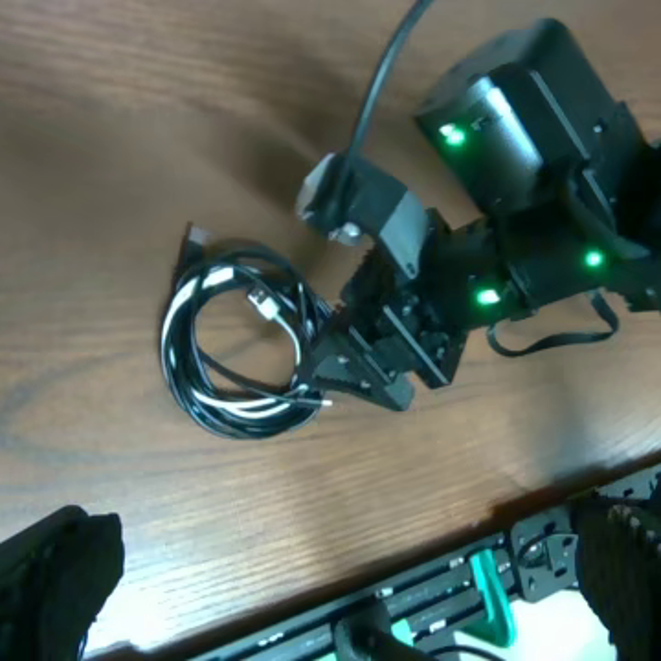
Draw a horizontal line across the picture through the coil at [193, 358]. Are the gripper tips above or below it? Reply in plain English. In the picture, the gripper tips are below the coil at [193, 358].
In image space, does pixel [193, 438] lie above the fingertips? Yes.
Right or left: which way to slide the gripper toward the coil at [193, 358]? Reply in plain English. From what I can see, left.
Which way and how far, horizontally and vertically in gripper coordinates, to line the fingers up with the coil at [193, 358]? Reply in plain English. It's 4.5 in to the left and 5.2 in down in the gripper's frame.
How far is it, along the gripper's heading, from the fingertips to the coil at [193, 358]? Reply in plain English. It's 11.9 in.
